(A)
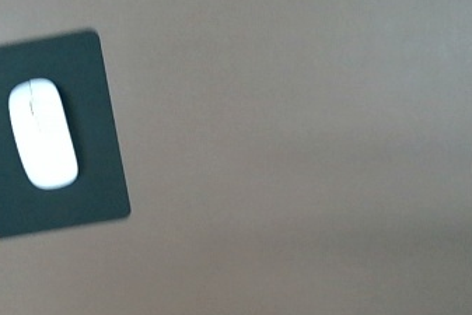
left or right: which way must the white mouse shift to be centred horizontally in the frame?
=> Right.
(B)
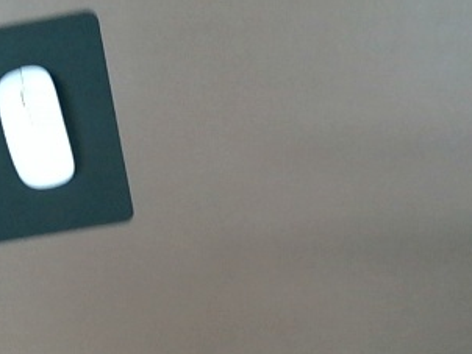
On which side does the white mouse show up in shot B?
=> Left.
